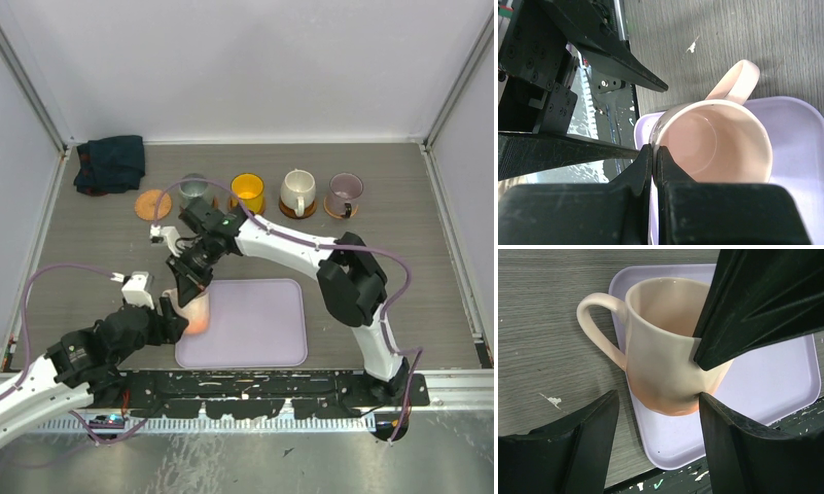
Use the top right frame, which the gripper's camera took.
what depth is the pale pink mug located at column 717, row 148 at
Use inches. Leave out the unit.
7.7

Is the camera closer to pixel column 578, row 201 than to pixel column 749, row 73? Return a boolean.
true

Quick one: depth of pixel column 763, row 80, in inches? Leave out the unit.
7.5

